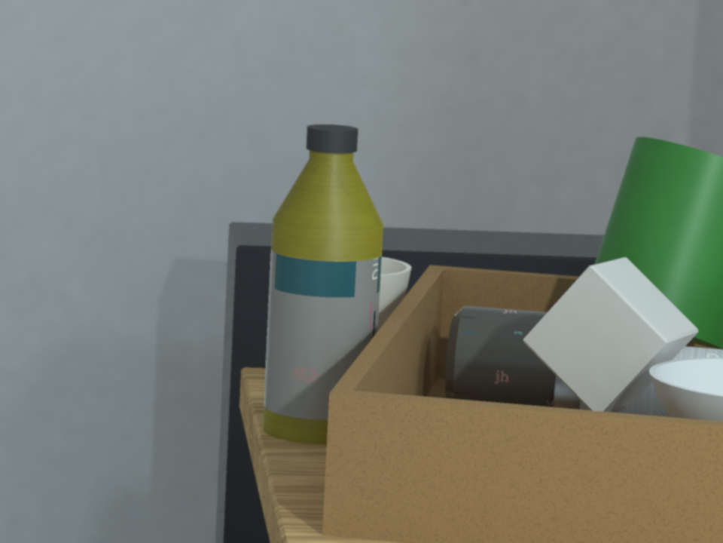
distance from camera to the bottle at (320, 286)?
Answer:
Roughly 1.59 m.
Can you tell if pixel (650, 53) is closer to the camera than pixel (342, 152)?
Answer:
No.
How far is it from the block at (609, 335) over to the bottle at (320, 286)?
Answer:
Roughly 0.18 m.
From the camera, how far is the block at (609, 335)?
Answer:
Roughly 1.51 m.
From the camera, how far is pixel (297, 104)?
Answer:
Roughly 4.14 m.
